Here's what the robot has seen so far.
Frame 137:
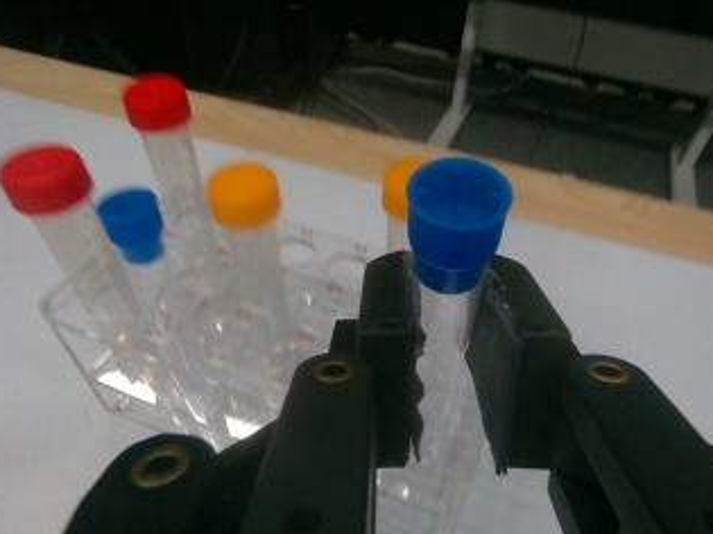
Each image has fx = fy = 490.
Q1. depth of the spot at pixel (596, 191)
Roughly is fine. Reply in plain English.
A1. Its depth is about 15 inches.

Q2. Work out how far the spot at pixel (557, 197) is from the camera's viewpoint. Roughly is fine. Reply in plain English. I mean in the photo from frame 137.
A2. Roughly 15 inches from the viewpoint.

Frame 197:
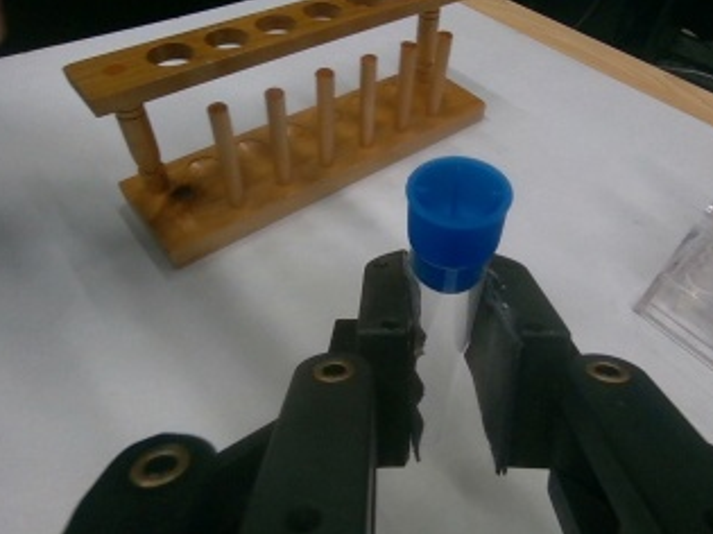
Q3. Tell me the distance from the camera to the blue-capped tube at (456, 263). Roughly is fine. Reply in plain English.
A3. Somewhere near 3 inches.

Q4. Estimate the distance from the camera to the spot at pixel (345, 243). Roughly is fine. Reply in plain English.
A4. Roughly 11 inches from the viewpoint.

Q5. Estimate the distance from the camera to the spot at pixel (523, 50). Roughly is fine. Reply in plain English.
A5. Roughly 17 inches from the viewpoint.

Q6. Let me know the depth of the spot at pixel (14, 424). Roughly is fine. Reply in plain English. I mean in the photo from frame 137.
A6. Around 9 inches.

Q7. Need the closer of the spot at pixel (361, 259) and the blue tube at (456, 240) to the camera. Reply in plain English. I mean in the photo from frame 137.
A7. It's the blue tube at (456, 240).

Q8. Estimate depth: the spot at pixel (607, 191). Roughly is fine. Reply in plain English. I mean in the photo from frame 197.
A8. 12 inches or so.

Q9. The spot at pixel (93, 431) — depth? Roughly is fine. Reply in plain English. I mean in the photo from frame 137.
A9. That's 9 inches.

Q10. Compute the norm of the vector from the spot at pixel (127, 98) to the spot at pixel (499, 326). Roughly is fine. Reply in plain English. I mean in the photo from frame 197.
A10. approx 8 inches

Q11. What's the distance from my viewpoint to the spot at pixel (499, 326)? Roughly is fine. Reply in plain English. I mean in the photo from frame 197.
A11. 3 inches, roughly.

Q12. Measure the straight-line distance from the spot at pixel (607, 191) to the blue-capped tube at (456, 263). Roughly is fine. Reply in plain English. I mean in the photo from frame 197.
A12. About 12 inches apart.

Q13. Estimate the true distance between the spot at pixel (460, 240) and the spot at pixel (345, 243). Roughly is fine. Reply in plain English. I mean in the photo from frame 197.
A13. Just about 9 inches.

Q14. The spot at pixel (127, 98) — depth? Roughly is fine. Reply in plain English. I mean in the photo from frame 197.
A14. That's 9 inches.

